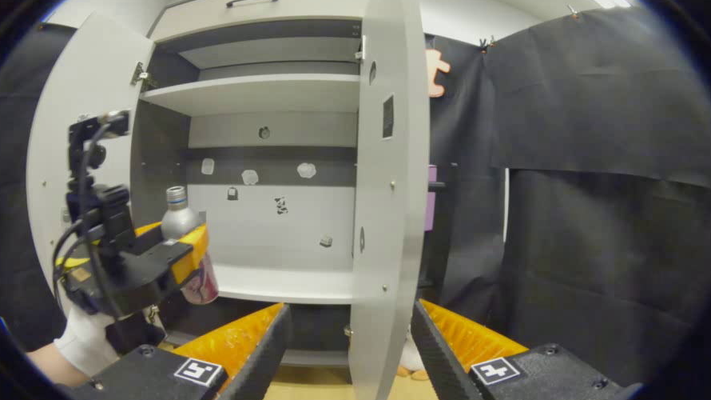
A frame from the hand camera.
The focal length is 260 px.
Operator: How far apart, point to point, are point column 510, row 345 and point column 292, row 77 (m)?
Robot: Approximately 0.505 m.
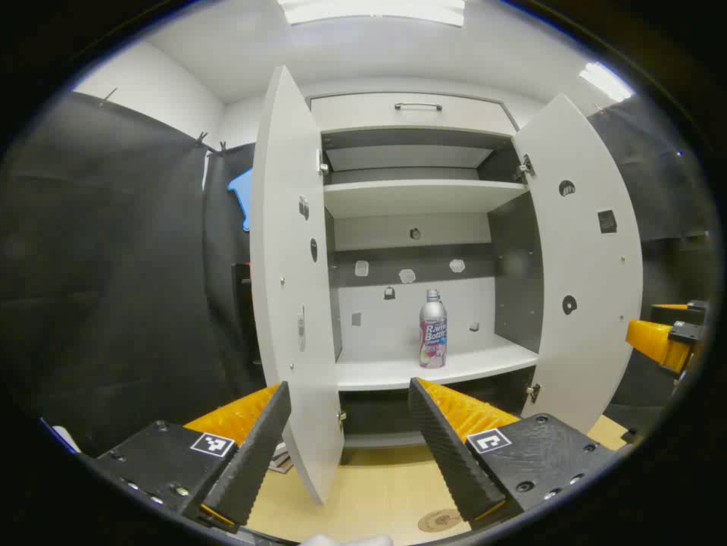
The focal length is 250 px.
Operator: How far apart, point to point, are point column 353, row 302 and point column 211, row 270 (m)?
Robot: Approximately 0.643 m.
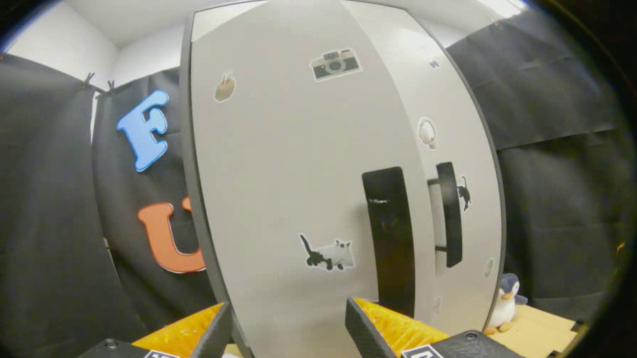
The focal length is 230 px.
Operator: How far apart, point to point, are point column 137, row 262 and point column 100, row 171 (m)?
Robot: Approximately 0.428 m.
